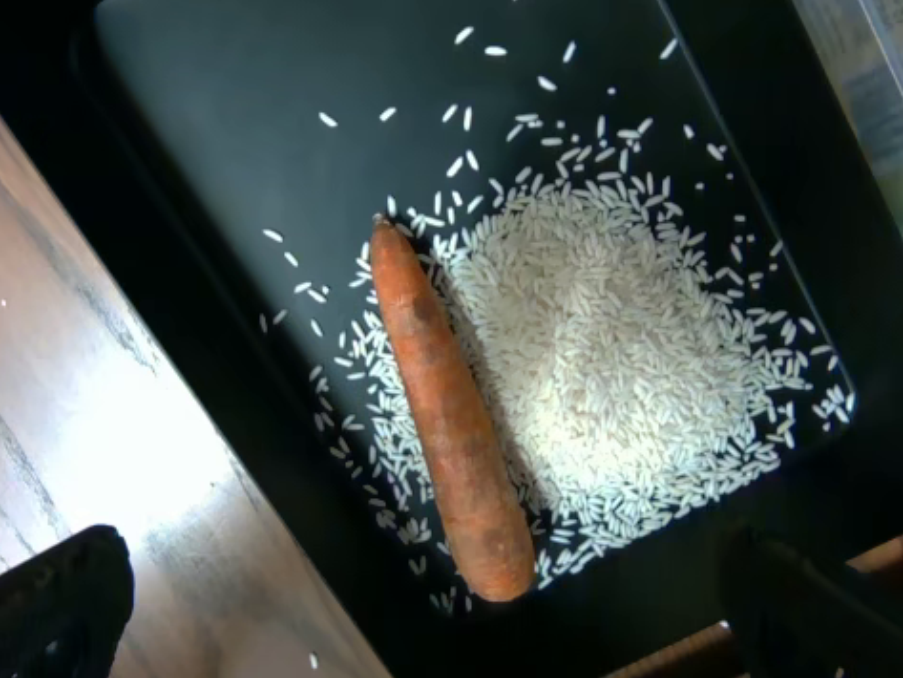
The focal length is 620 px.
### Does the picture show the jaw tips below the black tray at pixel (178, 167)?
Yes.

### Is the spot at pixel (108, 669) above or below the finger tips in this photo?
Below.

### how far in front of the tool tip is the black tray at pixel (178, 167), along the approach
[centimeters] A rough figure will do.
14 cm.

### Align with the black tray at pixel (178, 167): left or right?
Left.

